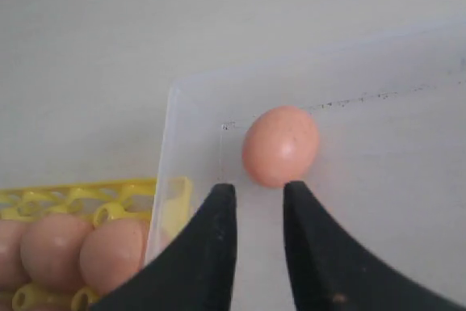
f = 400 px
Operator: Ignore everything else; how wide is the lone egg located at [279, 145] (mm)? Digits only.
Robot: 46
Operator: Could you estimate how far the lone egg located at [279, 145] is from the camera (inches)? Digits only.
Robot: 9.0
